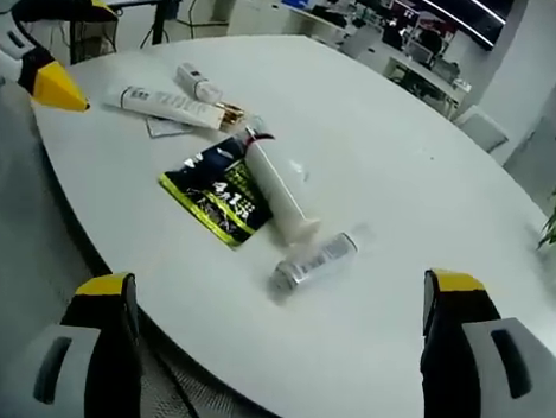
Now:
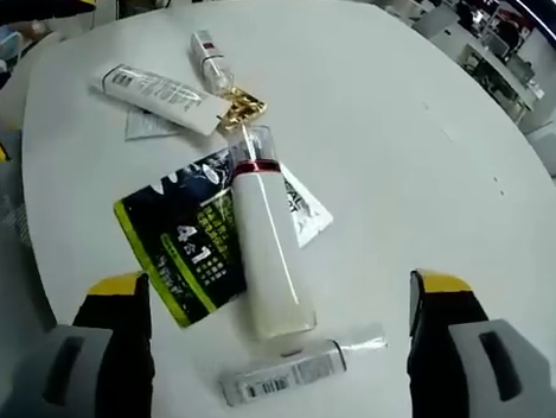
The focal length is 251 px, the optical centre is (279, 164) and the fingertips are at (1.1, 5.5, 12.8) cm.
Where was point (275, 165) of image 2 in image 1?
[271, 137]
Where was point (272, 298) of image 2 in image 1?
[293, 209]
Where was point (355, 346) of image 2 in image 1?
[356, 237]
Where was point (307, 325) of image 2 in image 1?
[318, 219]
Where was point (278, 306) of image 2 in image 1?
[298, 212]
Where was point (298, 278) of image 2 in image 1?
[305, 193]
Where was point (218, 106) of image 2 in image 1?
[217, 112]
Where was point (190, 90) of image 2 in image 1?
[196, 101]
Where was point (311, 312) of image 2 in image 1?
[320, 213]
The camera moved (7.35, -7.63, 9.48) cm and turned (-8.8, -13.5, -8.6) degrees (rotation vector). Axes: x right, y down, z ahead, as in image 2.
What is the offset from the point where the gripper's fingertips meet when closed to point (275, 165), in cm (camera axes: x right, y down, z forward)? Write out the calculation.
In image 1: (271, 137)
Lens distortion: small
With the camera's turn undone = (271, 137) rotated by (8.8, 13.5, 8.6) degrees = (339, 100)
Shift in y = 100 − 165 = -65 px
Pixels from centre = 100 − 164 = -64 px
Depth = (focal length × move down − pixels from centre × move ahead) ÷ shift = (251 × (-7.63) − (-64) × 9.48) ÷ (-65) = (-1915.13 − (-606.72)) ÷ (-65) = -1308.41 ÷ (-65) = 20.1 cm
Right of the camera = (x − centre x) × depth ÷ focal length = (275 − 279) × 20.1 ÷ 251 = -0.3 cm
Down from the camera = (y − centre y) × depth ÷ focal length = (165 − 164) × 20.1 ÷ 251 = 0.1 cm
Offset = (right, down, depth) − fingertips = (-0.3, 0.1, 20.1) − (1.1, 5.5, 12.8) = (-1.4, -5.4, 7.3) cm
Would the fingertips close on that exact spot? no
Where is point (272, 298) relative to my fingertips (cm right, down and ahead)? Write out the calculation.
In image 1: (293, 209)
Lens distortion: too large to triangulate
Estimated depth ≈ 14.3 cm
Right of the camera ≈ -0.5 cm
Down from the camera ≈ 8.5 cm
Offset = (right, down, depth) − fingertips = (-0.5, 8.5, 14.3) − (1.1, 5.5, 12.8) = (-1.6, 3.0, 1.5) cm
Would the fingertips close on that exact spot? no
